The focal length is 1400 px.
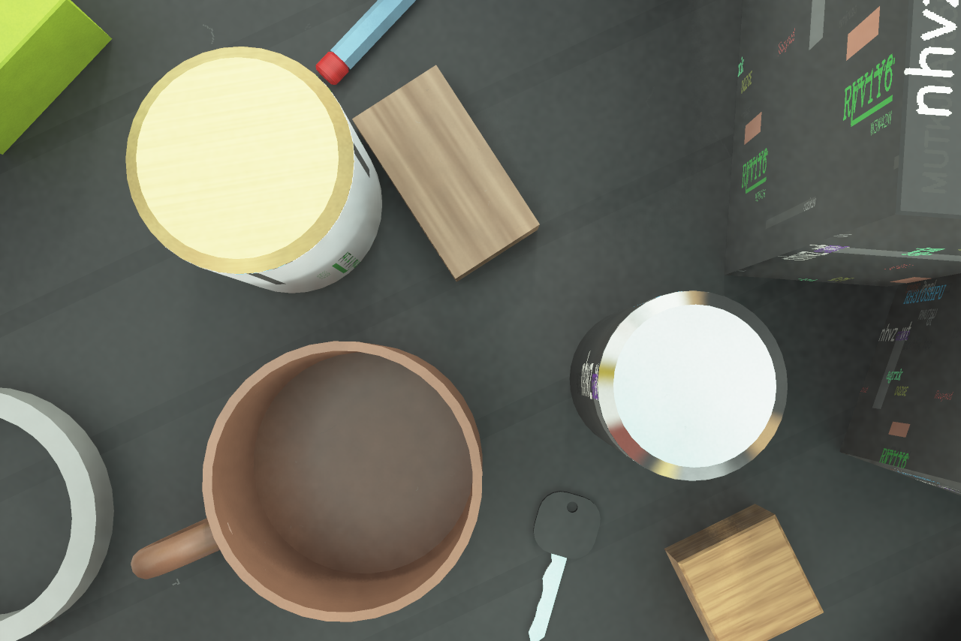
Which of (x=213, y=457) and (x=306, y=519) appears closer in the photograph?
(x=213, y=457)

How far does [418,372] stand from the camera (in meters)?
0.438

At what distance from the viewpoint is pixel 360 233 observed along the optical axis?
1.542 feet

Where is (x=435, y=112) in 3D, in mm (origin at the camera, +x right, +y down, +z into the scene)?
(-16, -75, 503)

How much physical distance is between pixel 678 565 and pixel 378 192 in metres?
0.168

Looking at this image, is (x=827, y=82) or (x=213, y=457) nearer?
(x=827, y=82)

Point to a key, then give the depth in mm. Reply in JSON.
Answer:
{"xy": [562, 545], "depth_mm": 516}

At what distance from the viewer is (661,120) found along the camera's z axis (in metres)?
0.524

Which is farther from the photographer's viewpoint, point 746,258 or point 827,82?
point 746,258

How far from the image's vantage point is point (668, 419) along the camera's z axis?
1.268 feet

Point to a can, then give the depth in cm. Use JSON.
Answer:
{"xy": [253, 171], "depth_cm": 40.1}

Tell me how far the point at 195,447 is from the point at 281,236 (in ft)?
0.486

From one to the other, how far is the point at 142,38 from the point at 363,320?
135 mm

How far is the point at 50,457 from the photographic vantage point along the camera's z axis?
520 mm

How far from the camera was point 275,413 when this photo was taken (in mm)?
517

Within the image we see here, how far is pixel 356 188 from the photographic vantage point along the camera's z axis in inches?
16.54

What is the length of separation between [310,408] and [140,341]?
2.70 inches

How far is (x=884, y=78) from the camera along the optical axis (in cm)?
32.2

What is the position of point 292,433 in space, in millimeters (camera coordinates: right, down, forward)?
(-69, 42, 516)
